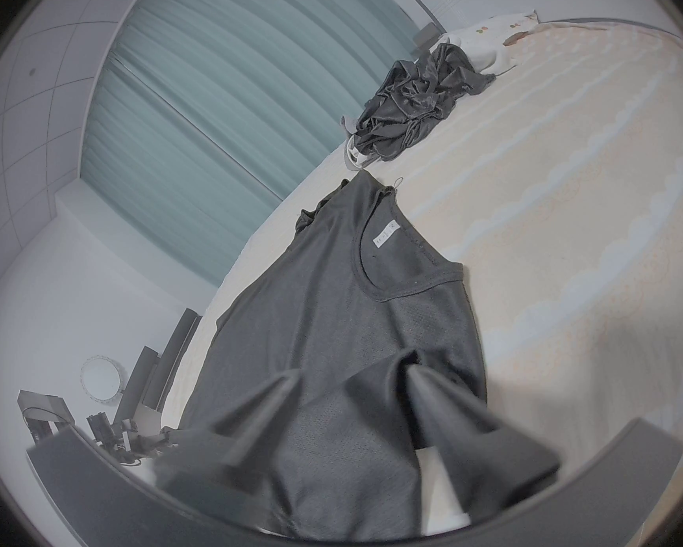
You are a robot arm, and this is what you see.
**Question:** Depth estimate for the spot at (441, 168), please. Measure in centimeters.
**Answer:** 21.0

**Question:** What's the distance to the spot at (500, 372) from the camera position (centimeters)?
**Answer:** 7.6

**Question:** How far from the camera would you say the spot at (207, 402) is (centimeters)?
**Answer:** 30.5

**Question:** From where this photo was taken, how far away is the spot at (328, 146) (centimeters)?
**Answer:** 142.0

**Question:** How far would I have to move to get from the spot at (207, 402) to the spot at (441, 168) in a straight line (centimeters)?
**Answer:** 53.0

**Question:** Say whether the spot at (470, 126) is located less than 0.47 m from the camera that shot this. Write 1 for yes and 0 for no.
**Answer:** 1

